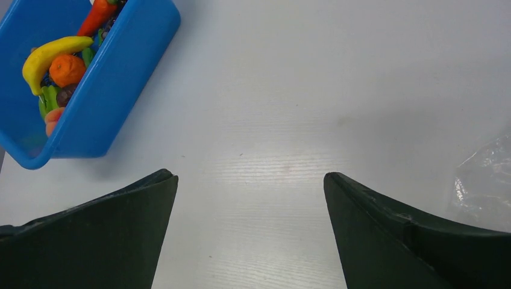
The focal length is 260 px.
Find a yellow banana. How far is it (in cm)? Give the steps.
Location: (68, 45)
Edge pixels: (27, 82), (74, 36)
Span in the image = sqrt((74 - 27)**2 + (82 - 36)**2) = 66 px
Physical span ~ 13.1 cm
Distance from the camera = focal length * physical span / span in the image = 260 * 13.1 / 66 = 51.6 cm
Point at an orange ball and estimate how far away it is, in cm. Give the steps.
Location: (68, 68)
Edge pixels: (63, 55), (71, 84)
Span in the image = sqrt((71 - 63)**2 + (84 - 55)**2) = 30 px
Physical span ~ 6.3 cm
Distance from the camera = focal length * physical span / span in the image = 260 * 6.3 / 30 = 54.6 cm
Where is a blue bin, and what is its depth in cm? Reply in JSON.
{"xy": [40, 21], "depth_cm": 53.2}
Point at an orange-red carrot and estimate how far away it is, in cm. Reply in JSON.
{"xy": [93, 25], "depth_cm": 55.4}
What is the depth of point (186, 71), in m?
0.485
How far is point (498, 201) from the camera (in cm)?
29.8
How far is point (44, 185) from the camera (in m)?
0.549
